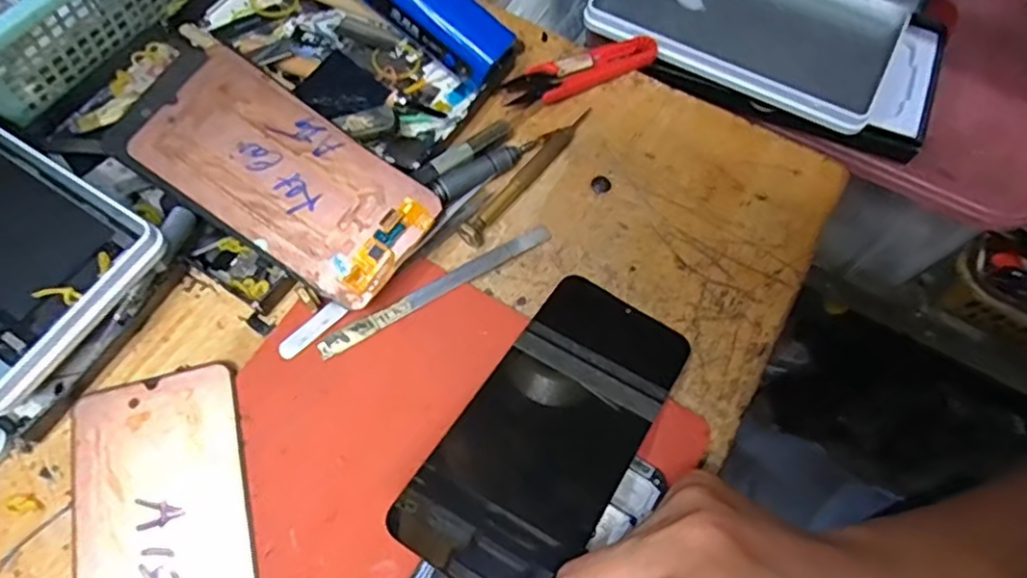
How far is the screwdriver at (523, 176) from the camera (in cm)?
35.1
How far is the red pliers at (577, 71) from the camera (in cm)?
38.4
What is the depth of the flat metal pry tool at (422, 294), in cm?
32.4
